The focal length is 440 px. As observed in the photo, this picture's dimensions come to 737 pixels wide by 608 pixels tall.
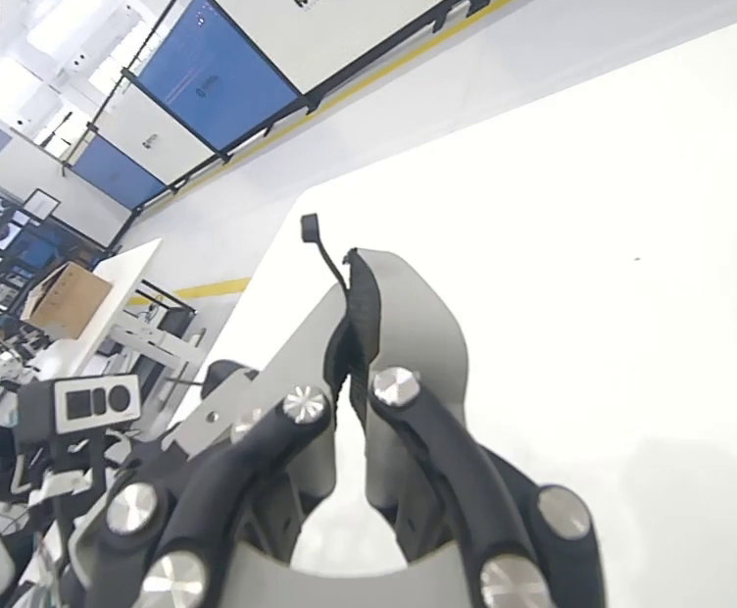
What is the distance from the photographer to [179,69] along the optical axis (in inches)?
119.54

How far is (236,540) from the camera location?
0.069 m

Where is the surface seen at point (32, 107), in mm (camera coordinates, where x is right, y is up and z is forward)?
(-3458, 2054, 4537)

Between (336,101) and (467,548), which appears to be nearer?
(467,548)

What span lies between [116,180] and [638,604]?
5281mm

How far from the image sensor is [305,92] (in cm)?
289.8

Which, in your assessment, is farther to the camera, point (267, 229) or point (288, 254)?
point (267, 229)

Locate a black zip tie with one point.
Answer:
(323, 252)

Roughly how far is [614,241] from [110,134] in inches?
185.69

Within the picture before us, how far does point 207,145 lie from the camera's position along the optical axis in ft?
12.216

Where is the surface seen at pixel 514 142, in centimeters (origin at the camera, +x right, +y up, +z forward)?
(15.6, 17.4, 44.9)

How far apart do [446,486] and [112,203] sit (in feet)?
17.849

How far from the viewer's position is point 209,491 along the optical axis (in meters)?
0.072

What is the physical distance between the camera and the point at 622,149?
349mm

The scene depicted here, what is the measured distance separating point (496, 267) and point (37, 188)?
193.81 inches

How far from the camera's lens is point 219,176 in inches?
148.74

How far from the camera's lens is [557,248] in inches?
13.69

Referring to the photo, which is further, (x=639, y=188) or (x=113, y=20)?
(x=113, y=20)
